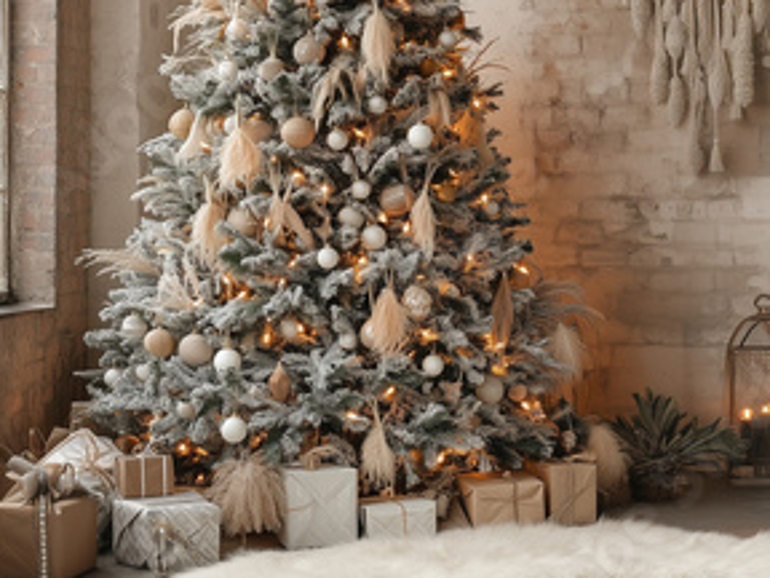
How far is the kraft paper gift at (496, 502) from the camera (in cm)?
454.7
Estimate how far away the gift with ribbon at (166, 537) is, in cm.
412.5
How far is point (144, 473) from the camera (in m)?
4.266
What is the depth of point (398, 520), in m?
4.387
